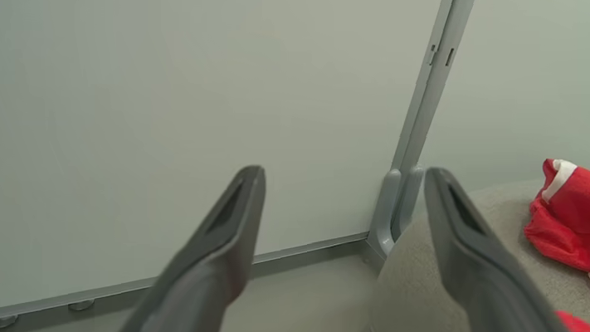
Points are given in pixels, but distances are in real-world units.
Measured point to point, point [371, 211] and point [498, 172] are 40 centimeters apart.
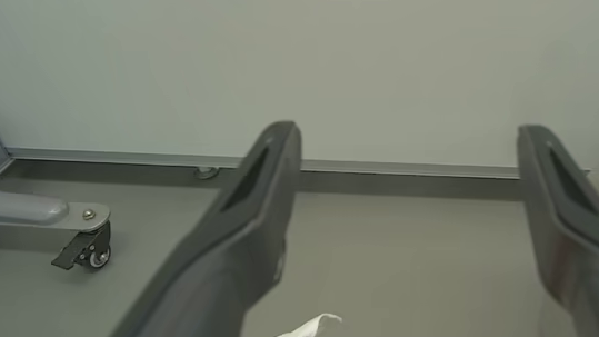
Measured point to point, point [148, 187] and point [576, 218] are 86 centimeters apart.
